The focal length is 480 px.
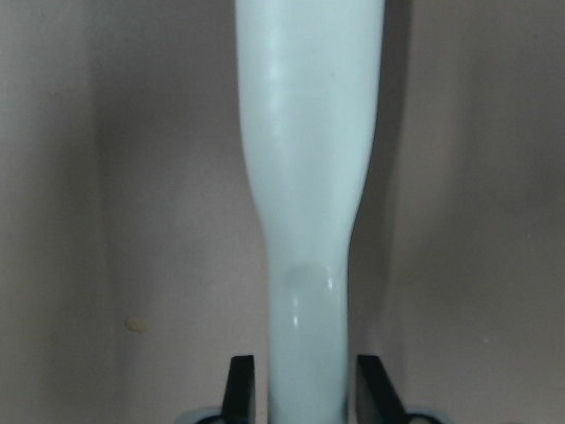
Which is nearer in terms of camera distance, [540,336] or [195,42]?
[195,42]

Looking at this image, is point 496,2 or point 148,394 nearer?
point 496,2

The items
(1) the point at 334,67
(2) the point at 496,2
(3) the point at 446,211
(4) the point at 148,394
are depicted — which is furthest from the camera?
(4) the point at 148,394

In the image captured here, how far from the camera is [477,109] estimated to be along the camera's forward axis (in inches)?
7.35

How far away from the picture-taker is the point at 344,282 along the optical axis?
5.67 inches

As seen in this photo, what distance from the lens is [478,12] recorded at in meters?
0.177

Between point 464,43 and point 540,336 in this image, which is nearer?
point 464,43

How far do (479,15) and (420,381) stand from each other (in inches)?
6.05

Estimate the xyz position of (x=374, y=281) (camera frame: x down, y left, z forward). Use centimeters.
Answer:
(2.9, -3.9, 20.6)

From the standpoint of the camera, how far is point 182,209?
19.6cm

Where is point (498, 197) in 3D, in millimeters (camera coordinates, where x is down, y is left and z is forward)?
(-6, -87, 196)

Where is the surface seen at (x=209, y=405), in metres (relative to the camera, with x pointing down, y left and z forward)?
(0.088, 0.033, 0.220)

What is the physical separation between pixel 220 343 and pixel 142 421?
2.17 inches

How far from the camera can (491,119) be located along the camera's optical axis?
18.8 centimetres

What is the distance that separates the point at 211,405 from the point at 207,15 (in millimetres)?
166

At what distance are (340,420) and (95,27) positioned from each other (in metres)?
0.159

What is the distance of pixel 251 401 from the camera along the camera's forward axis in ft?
0.421

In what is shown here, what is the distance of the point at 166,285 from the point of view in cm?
20.5

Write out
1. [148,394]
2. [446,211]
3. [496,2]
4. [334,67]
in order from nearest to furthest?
[334,67] < [496,2] < [446,211] < [148,394]

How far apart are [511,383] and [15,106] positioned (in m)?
0.240

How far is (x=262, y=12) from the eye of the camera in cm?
12.4

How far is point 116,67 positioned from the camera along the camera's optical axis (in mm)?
180

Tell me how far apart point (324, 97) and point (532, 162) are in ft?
0.357
